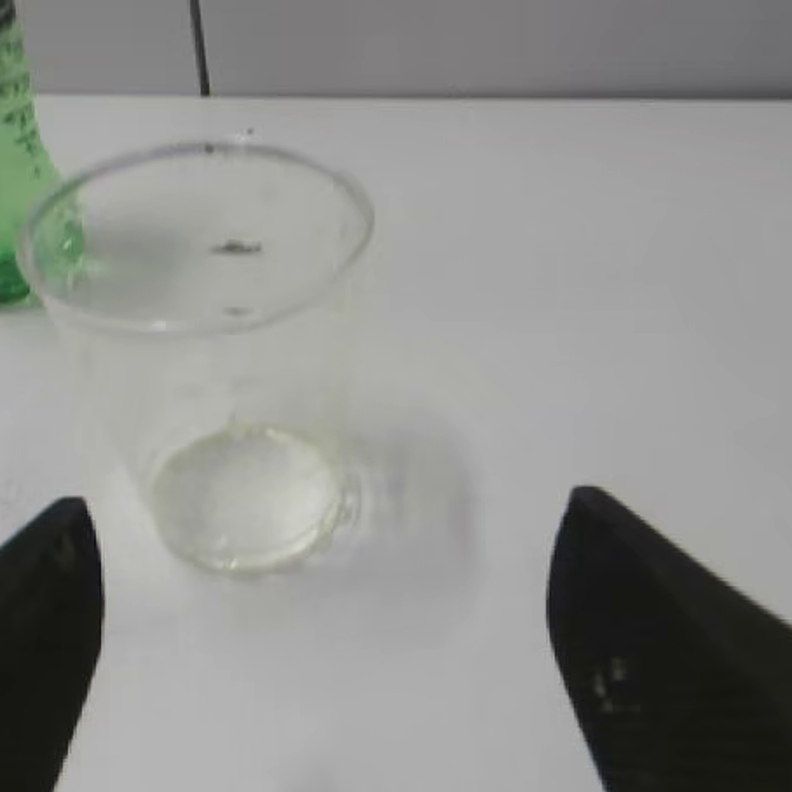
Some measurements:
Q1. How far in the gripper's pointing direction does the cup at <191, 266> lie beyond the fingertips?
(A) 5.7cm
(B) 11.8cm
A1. B

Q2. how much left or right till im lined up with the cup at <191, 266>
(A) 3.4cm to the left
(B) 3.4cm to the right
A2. A

